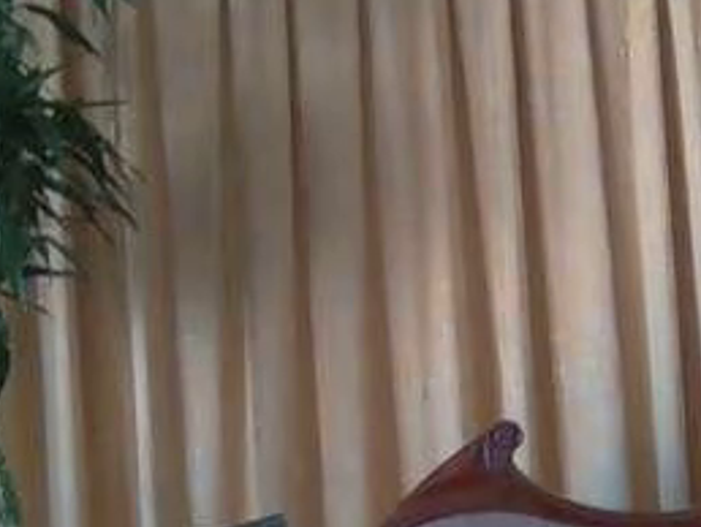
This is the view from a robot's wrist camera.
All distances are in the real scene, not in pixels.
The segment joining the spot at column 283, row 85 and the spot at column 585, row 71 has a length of 72.2 cm.
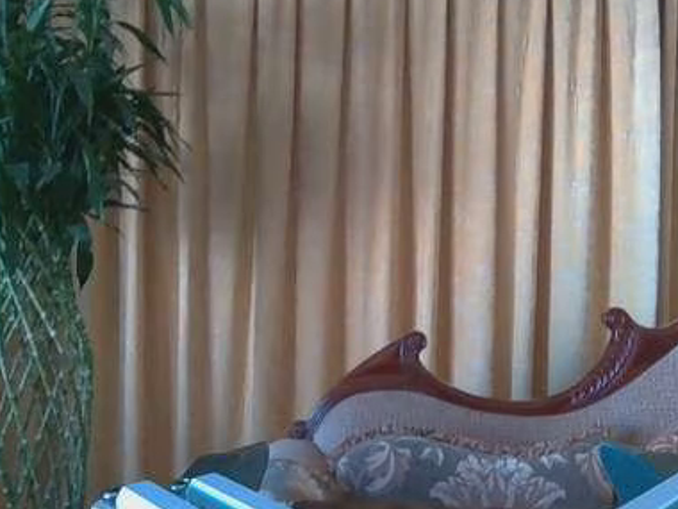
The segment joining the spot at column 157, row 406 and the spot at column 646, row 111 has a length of 201.3 cm.
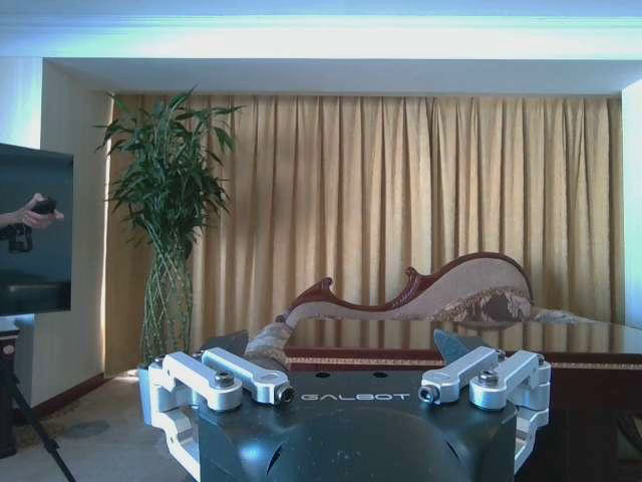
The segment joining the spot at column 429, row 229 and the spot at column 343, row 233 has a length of 68.9 cm.
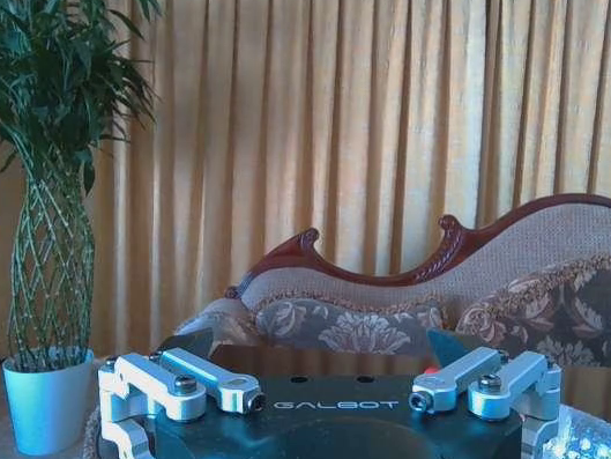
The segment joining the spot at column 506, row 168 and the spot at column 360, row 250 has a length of 86.1 cm.
